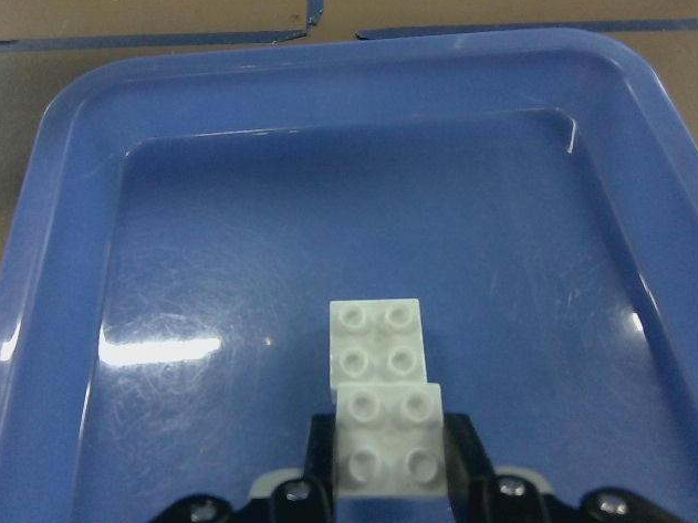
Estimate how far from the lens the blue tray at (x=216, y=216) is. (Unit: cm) 22.8 centimeters
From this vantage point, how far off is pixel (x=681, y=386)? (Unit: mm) 185 millimeters
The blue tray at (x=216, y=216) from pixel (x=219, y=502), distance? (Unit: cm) 14.2 centimeters
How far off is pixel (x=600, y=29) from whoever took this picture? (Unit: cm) 29.0 centimeters
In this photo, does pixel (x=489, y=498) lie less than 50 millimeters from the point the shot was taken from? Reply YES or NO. NO
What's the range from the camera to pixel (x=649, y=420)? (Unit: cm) 18.1 centimeters
